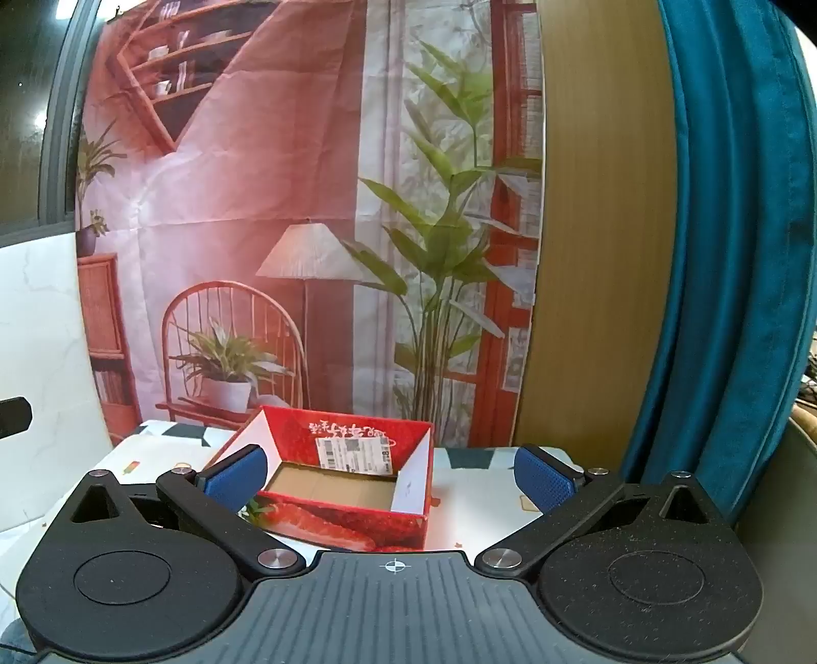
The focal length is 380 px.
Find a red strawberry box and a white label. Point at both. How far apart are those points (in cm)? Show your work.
Red strawberry box: pixel (347, 480), depth ≈ 66.7 cm
White label: pixel (353, 455), depth ≈ 66.8 cm
Offset in the image plane ≈ 5.0 cm
Depth offset = 66.8 − 66.7 = 0.1 cm
Distance = √(offset in the image plane² + depth offset²) = √(5.0² + 0.1²) = 5.0 cm
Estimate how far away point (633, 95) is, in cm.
58.1
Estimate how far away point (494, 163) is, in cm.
71.4
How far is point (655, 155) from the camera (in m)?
0.616
